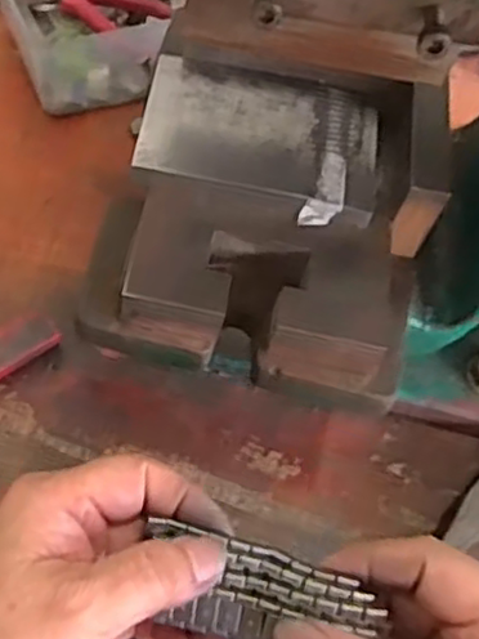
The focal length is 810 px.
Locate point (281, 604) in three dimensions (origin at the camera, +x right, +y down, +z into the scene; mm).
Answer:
(13, 92, 267)

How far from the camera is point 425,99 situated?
36.4cm

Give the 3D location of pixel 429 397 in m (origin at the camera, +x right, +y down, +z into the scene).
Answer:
(0.089, 0.038, 0.412)

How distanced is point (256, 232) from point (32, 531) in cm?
15.6

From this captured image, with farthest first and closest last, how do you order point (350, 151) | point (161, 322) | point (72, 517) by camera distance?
point (350, 151) → point (161, 322) → point (72, 517)

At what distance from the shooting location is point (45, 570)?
0.774ft

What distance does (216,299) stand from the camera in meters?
0.322

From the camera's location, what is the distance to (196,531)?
27.2 cm

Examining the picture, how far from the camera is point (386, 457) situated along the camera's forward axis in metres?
0.408

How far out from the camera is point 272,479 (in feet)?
1.281

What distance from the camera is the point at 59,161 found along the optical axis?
47.8 centimetres

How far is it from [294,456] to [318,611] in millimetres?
136

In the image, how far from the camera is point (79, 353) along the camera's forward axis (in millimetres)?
412

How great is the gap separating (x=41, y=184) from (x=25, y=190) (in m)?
0.010

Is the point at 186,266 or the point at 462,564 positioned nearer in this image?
the point at 462,564

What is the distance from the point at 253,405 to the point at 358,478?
2.38 inches

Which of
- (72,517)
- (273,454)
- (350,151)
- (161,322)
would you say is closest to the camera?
(72,517)

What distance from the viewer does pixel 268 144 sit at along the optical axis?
1.145 feet

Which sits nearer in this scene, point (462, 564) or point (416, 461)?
point (462, 564)

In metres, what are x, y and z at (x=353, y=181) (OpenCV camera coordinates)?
(0.045, -0.057, 0.348)

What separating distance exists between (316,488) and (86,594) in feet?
0.588

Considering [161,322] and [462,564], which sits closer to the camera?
[462,564]

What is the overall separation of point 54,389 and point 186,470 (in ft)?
0.250
